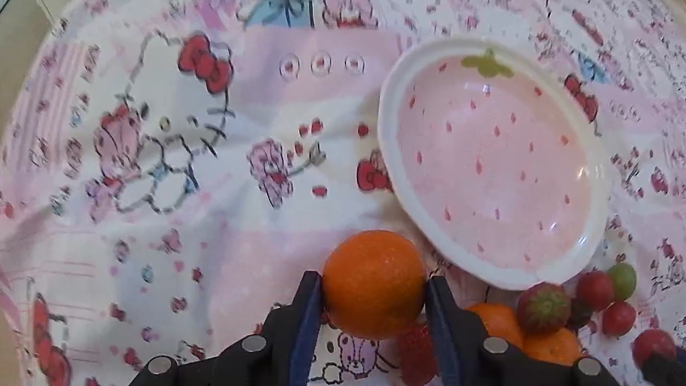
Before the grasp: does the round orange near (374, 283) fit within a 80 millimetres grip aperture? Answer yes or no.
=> yes
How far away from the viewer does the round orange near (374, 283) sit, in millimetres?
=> ~105 millimetres
